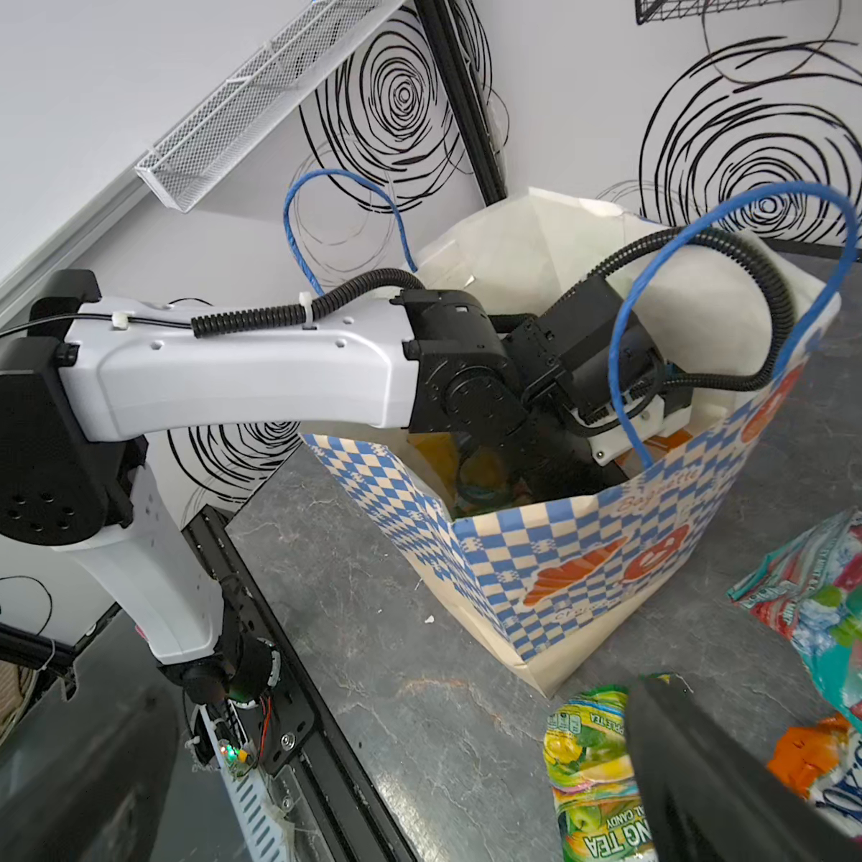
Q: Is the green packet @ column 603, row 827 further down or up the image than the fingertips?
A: down
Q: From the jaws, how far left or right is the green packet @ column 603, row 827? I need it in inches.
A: right 5.6 in
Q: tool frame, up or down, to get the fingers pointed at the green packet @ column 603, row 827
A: down
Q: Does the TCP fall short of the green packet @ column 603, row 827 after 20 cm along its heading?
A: no
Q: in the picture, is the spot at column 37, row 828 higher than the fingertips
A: no
